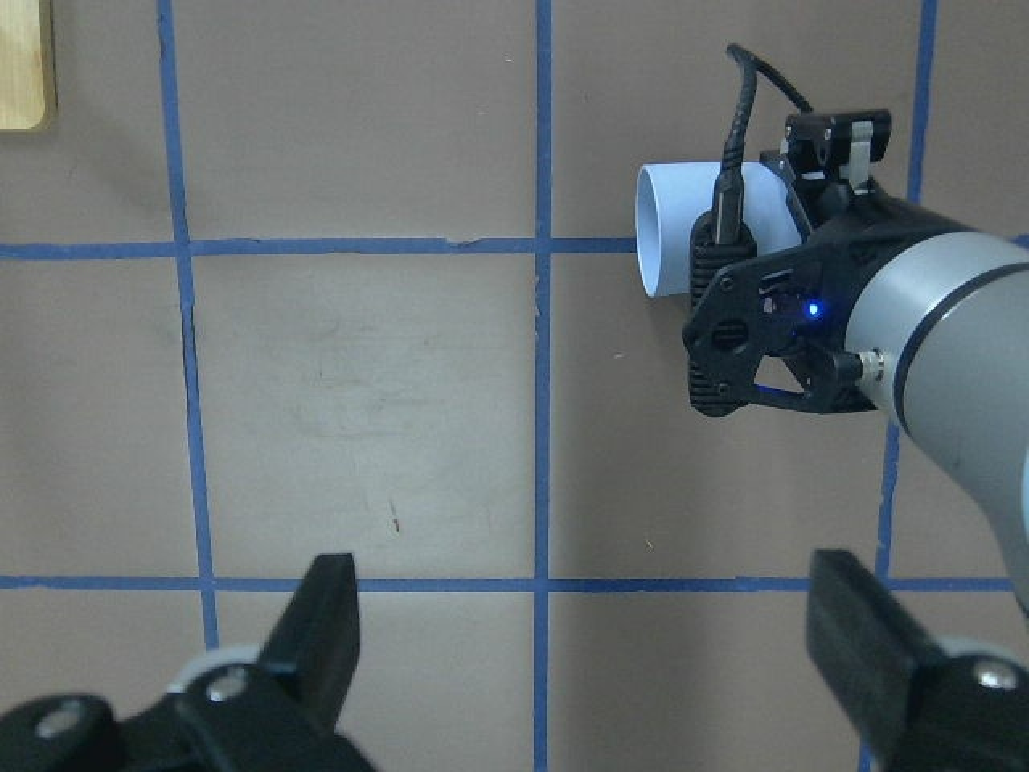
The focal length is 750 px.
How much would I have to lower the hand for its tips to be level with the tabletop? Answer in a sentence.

The drop is 13.8 in.

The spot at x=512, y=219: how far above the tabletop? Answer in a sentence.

It's 0.0 in up.

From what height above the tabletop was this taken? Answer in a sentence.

It's 19.7 in up.

